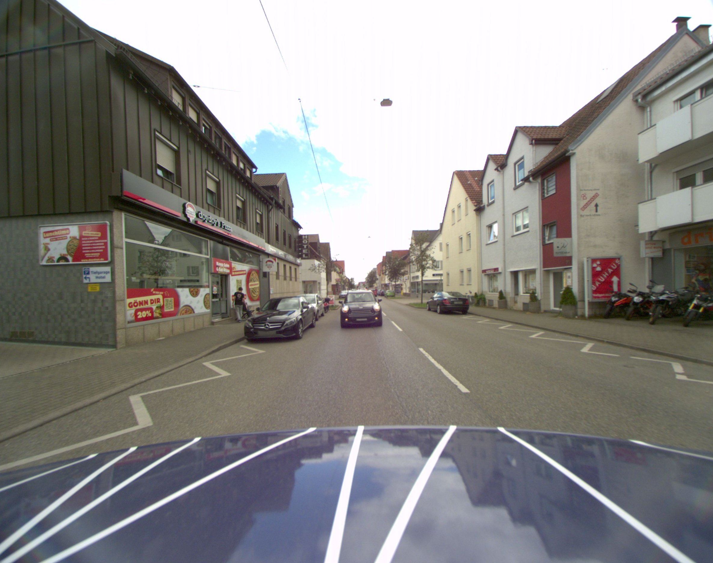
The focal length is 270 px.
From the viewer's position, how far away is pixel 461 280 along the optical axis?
24.7 metres

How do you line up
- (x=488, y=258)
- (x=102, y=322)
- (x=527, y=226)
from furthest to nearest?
(x=488, y=258)
(x=527, y=226)
(x=102, y=322)

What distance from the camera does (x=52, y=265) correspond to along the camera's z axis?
741 cm

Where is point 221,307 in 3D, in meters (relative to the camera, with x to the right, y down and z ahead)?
(-6.65, 1.33, 13.58)

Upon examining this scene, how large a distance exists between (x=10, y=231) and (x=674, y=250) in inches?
859

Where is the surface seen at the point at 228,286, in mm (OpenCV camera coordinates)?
(-6287, 250, 13522)

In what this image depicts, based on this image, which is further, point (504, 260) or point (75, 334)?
point (504, 260)

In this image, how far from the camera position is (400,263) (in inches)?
1792

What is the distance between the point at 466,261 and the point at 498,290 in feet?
15.9

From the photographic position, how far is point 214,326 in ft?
39.1

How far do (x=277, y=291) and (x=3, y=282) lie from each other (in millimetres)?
14071

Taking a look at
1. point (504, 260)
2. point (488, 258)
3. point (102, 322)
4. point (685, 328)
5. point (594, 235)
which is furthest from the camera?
point (488, 258)

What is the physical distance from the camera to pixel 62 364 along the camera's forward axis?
6.31 m

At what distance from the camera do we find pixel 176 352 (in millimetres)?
7671

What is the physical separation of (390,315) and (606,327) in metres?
10.3

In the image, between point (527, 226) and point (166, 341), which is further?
point (527, 226)

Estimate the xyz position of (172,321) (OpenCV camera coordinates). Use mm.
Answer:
(-6329, 1401, 9461)

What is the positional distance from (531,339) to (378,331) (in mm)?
5292

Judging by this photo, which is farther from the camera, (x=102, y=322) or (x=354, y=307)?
(x=354, y=307)

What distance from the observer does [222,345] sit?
28.0ft

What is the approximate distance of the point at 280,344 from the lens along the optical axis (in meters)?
8.98

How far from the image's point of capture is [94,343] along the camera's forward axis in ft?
23.8

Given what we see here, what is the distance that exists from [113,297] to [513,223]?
19.0m
